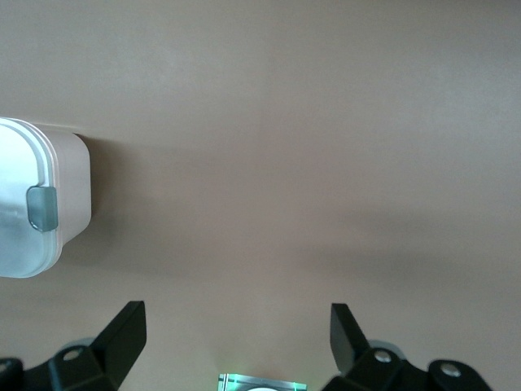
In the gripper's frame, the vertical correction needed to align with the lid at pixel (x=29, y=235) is 3.1cm down.
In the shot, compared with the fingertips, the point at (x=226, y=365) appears lower.
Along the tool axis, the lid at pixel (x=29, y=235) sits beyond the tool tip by 29.5cm.
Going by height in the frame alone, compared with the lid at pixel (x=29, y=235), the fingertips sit lower.
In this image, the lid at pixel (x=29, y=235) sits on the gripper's left.
